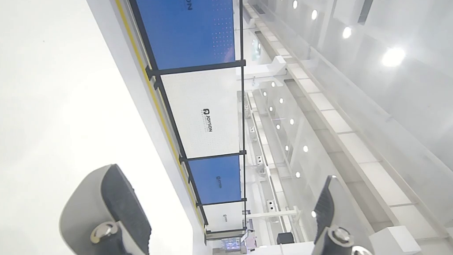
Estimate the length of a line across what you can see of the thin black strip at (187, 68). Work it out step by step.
Physical size ≈ 86.2 cm
Opposite edges: (148, 73), (245, 62)
Size in the image = √((245 − 148)² + (73 − 62)²) = 98 px
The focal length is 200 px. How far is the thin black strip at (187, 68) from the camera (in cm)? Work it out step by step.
Depth = focal length × physical size / size in the image = 200 × 86.2 / 98 = 175.9 cm
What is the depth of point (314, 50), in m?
4.611
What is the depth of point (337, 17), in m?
3.749
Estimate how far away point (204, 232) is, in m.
3.496
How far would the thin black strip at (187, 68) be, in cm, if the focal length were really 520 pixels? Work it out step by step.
Depth = focal length × physical size / size in the image = 520 × 86.2 / 98 = 457.4 cm
